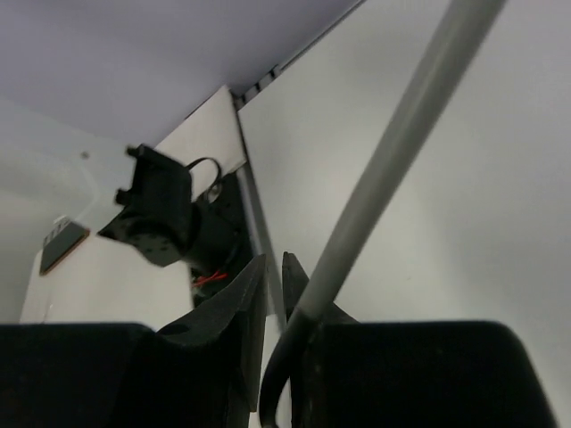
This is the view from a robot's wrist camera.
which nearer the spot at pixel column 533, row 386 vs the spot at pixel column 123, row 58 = spot at pixel column 533, row 386
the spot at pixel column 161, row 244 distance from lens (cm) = 30.8
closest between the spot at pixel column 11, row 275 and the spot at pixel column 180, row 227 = spot at pixel column 180, row 227
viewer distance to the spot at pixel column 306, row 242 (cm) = 34.0
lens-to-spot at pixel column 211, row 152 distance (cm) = 50.2
